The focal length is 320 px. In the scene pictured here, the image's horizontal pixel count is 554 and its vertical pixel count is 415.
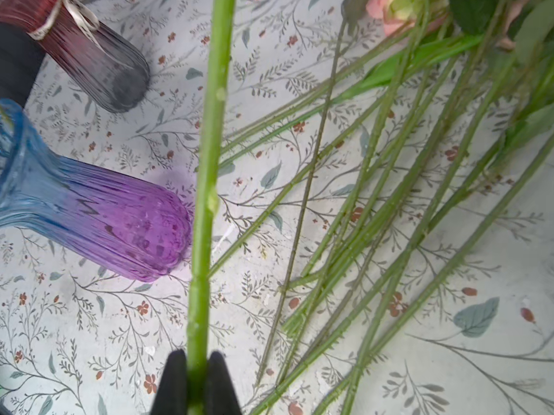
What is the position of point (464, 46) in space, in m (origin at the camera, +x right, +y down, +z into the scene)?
(0.144, -0.122, 0.297)

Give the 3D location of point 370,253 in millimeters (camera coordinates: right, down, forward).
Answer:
(71, 34, 296)

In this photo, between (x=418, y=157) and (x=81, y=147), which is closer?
(x=418, y=157)

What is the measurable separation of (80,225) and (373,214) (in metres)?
0.253

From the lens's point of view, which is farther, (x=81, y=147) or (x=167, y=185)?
(x=81, y=147)

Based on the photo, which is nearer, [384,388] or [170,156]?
[384,388]

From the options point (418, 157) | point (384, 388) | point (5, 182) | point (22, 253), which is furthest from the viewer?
point (22, 253)

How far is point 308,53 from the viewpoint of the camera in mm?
389

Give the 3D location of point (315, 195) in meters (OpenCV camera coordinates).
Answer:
(0.033, -0.012, 0.338)

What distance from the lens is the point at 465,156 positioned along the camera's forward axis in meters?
0.308

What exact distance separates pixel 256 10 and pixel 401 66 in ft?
0.756

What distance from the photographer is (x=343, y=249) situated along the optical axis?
0.310 metres

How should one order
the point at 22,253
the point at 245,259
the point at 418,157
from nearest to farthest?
the point at 418,157 < the point at 245,259 < the point at 22,253

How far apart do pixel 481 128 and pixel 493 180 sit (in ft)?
0.141

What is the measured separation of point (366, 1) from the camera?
0.368 metres

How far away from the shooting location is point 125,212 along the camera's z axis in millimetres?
277

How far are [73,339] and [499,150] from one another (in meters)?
0.475

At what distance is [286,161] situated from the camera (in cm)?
35.9

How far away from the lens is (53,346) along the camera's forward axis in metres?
0.391

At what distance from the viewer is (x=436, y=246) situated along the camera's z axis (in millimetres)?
296

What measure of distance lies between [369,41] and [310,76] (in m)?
0.066

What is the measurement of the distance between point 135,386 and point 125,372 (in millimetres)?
19

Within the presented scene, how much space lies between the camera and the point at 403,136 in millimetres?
320
